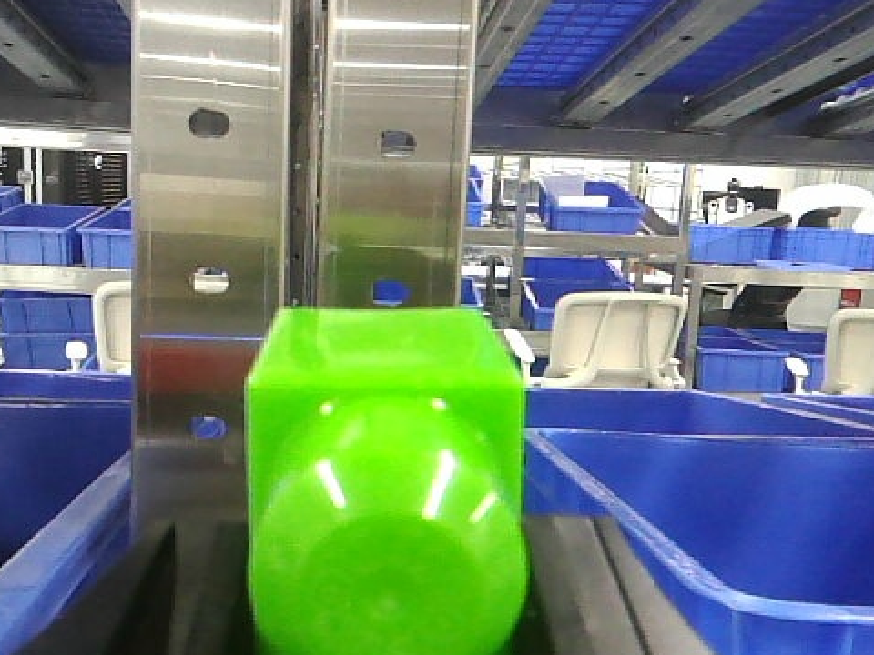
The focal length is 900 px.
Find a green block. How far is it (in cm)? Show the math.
Pixel: (385, 473)
Endpoints: (249, 554), (524, 550)
Span in the image = √((524 − 249)² + (554 − 550)²) = 275 px
True span ≈ 2.9 cm
Depth = focal length × true span ÷ span in the image = 900 × 2.9 ÷ 275 = 9.5 cm
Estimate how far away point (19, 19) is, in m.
0.581
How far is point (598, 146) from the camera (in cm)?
101.8
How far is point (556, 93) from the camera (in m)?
1.003
